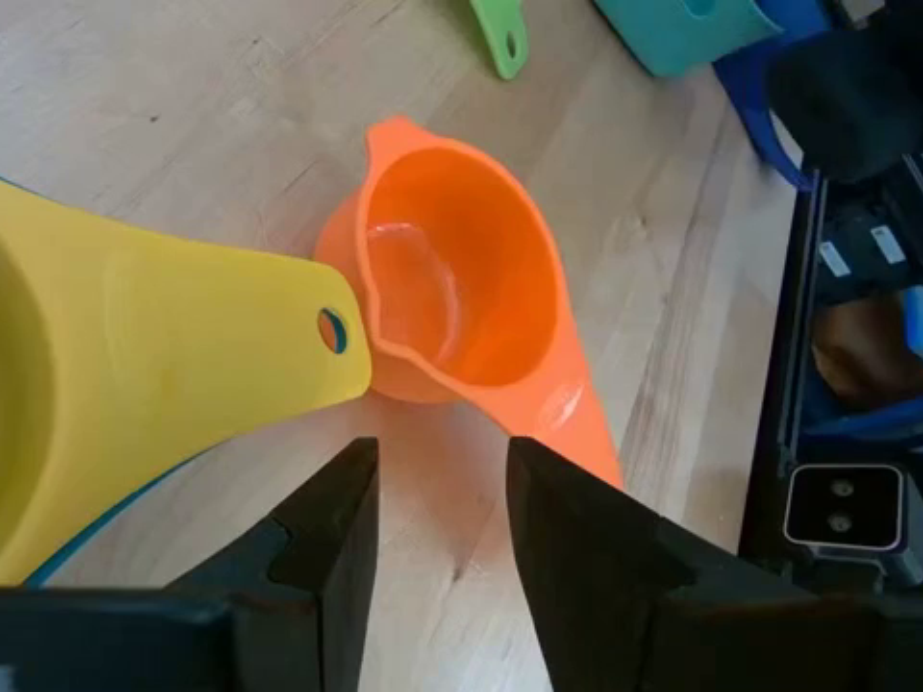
### How far are the tips of the gripper jaws from the yellow cup near (122, 337)? No need to be exact.
My estimate: 2 inches.

### find the forward offset of the orange measuring cup near (439, 247) from the fingertips along the tool axis
No need to be exact.
That'd be 4 inches.

### Gripper vs the orange measuring cup near (439, 247) in the camera picture: move up or move down to point straight at it?
Up, toward the orange measuring cup near (439, 247).

